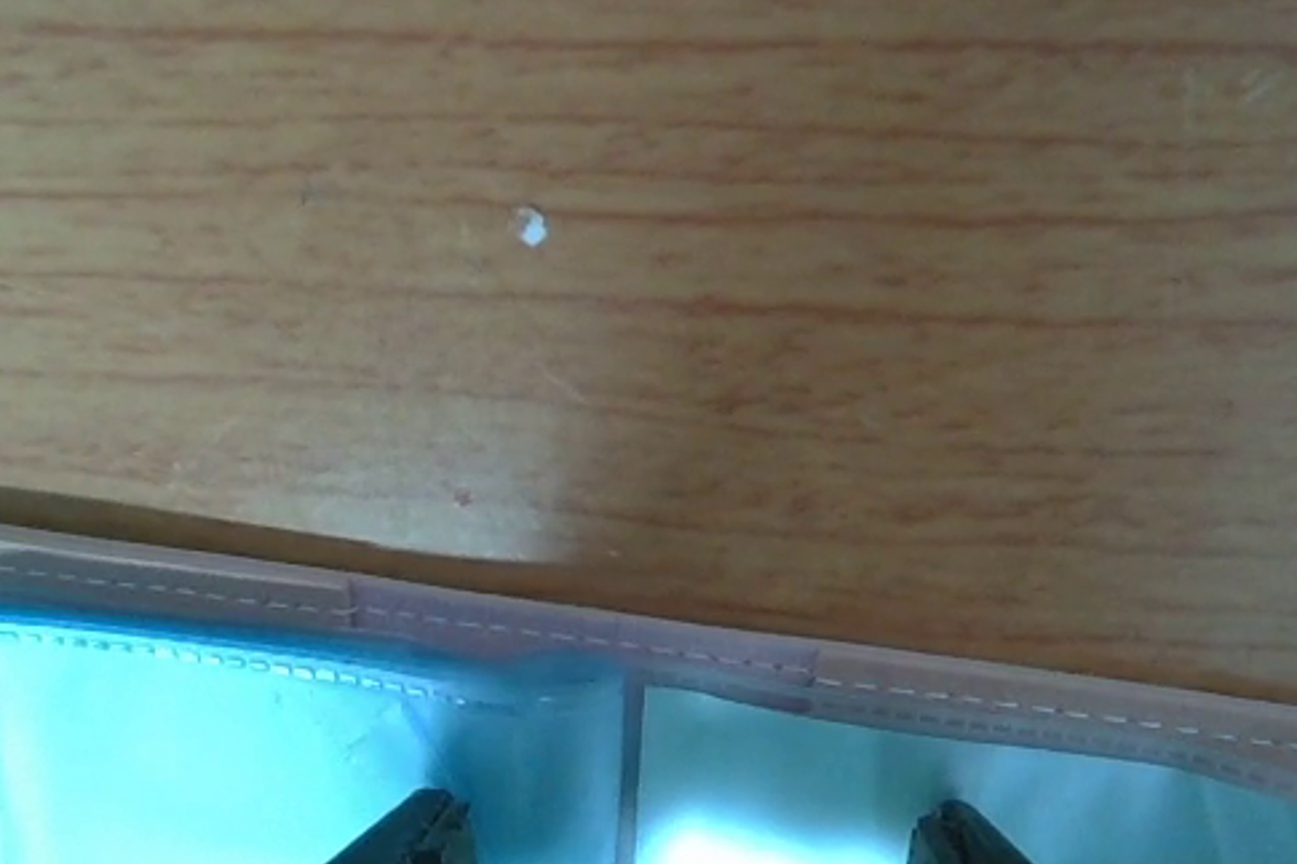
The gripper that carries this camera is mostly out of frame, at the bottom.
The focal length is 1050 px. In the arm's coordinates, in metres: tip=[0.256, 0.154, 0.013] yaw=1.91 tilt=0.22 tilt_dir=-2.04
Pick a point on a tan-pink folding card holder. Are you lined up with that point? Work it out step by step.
Tan-pink folding card holder: at (110, 742)
Spot straight below the gripper: (712, 809)
Offset right in the picture ≈ -0.060 m
Offset up in the picture ≈ 0.005 m
Picture right, in the arm's axes = (cos(yaw), sin(yaw)) = (cos(1.91), sin(1.91)) = (-0.333, 0.943)
Picture up, in the arm's axes = (-sin(yaw), cos(yaw)) = (-0.943, -0.333)
Move = offset right × picture right + offset up × picture up = -0.060 × (-0.333, 0.943) + 0.005 × (-0.943, -0.333) = (0.015, -0.058) m
Target = tip + move = (0.256, 0.154) + (0.015, -0.058) = (0.271, 0.096) m
Distance to move = √(0.015² + (-0.058)²) = 0.060 m
Lined up (within 0.02 m)? 0.060 ≥ 0.02, so no
